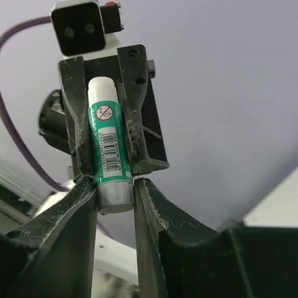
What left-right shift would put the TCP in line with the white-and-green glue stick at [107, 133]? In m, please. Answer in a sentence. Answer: My estimate is 0.004 m left.
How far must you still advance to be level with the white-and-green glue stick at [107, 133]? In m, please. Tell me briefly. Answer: 0.015 m in the pointing direction.
